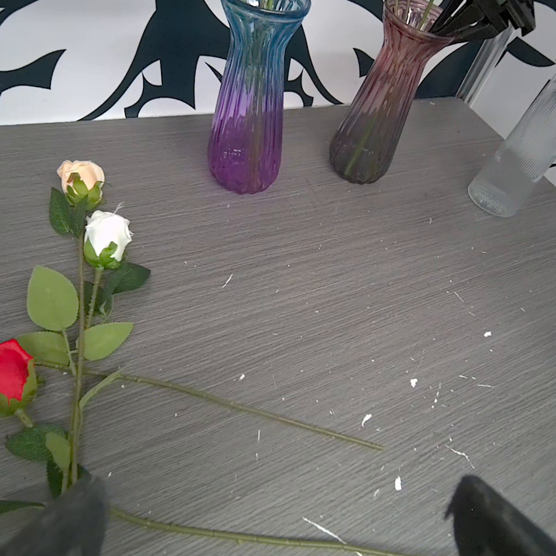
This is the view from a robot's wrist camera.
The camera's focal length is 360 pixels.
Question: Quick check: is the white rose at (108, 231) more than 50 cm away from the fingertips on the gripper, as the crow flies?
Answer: Nope

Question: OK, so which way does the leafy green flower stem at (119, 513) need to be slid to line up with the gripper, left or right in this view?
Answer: Right

